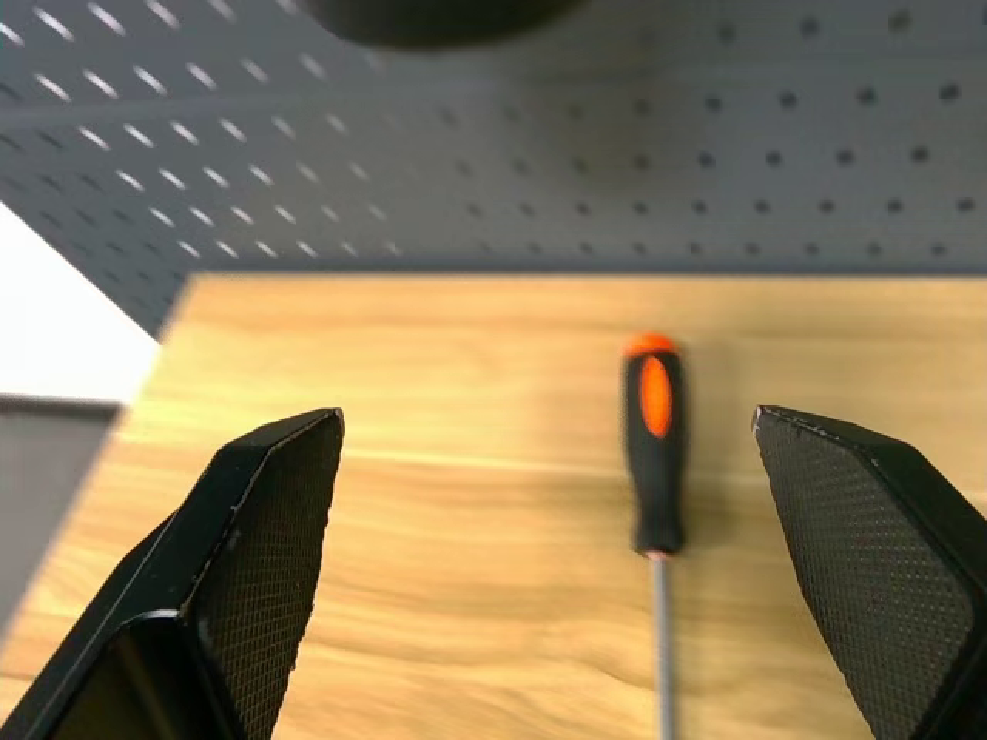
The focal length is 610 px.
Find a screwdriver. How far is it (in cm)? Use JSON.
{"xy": [653, 366], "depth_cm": 23.9}
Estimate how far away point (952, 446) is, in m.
0.220
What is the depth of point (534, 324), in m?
0.276
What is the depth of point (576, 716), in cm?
19.7
